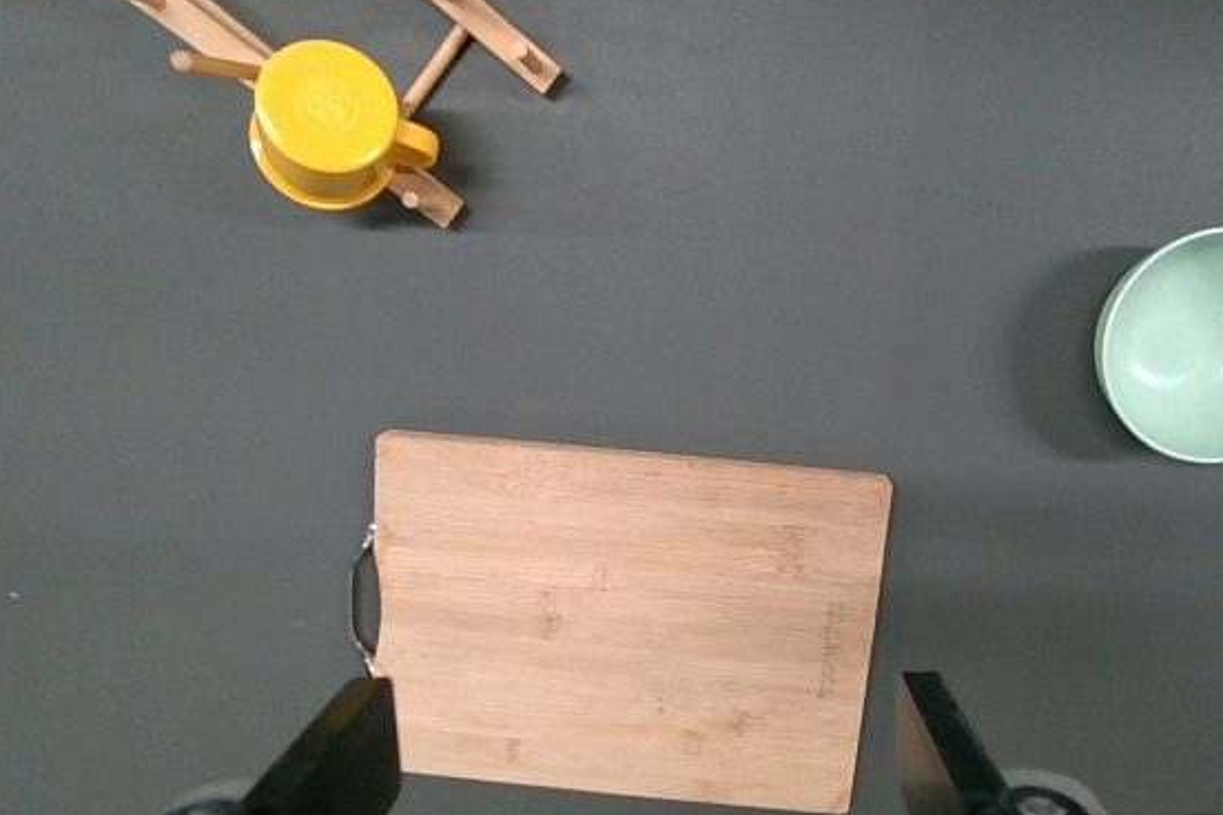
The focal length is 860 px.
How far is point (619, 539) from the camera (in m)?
0.556
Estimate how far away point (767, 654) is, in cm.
56.7
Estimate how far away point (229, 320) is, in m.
0.552
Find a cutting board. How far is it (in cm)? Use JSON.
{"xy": [621, 623], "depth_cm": 56.7}
